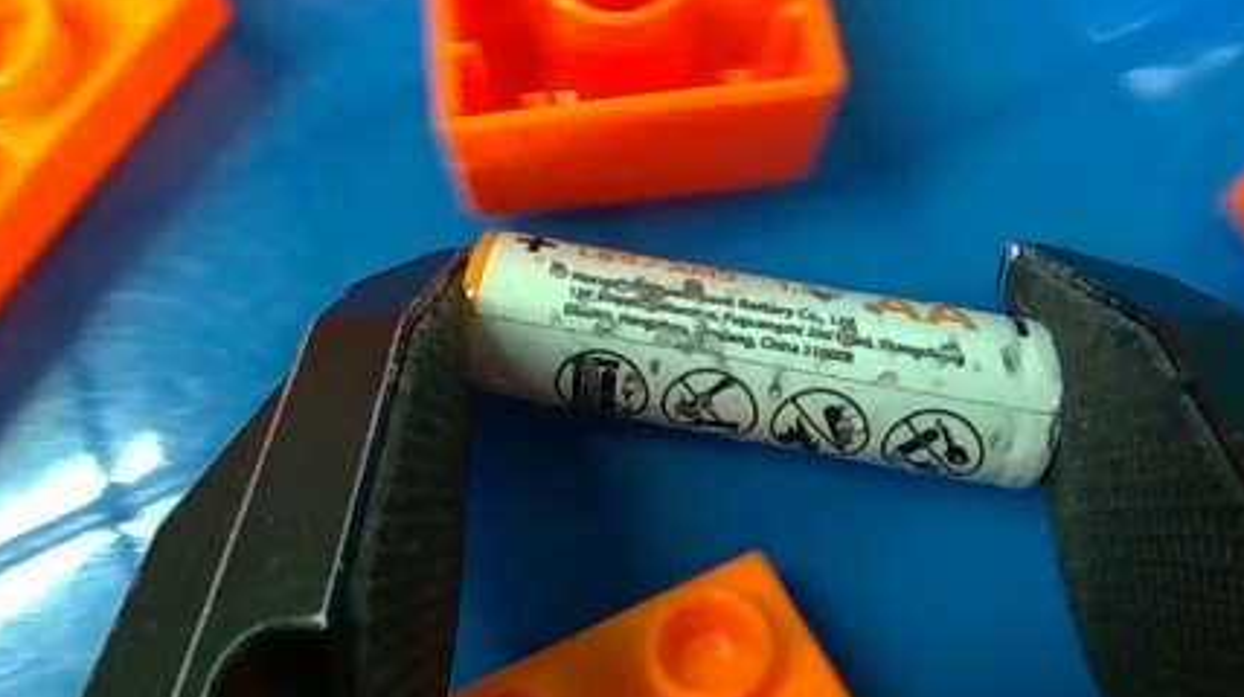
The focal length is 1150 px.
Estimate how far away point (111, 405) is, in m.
0.102
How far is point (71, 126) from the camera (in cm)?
10.0
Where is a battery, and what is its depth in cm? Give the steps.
Position in the image: (887, 381)
Edge pixels: (472, 308), (1059, 411)
Size in the image = sqrt((1059 - 472)^2 + (411 - 308)^2) = 596 px
Real size ≈ 4.8 cm
Distance = focal length * real size / size in the image = 1150 * 4.8 / 596 = 9.3 cm
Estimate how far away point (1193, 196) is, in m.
0.108
